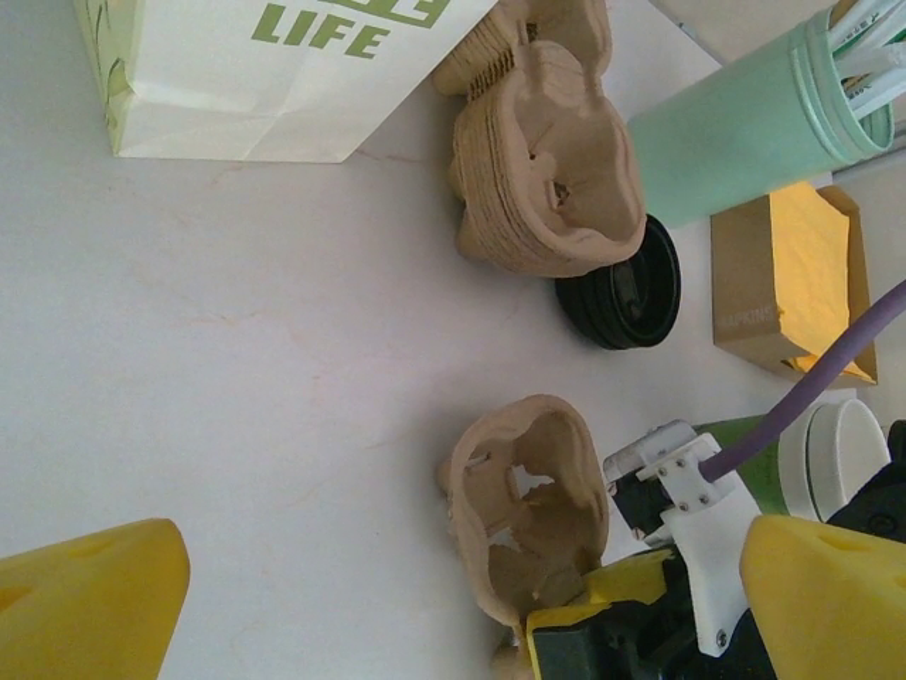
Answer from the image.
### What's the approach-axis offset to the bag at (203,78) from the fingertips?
14.6 centimetres

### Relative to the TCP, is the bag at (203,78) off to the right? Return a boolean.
false

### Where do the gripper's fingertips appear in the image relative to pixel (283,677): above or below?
above

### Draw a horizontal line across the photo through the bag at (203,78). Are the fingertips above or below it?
below

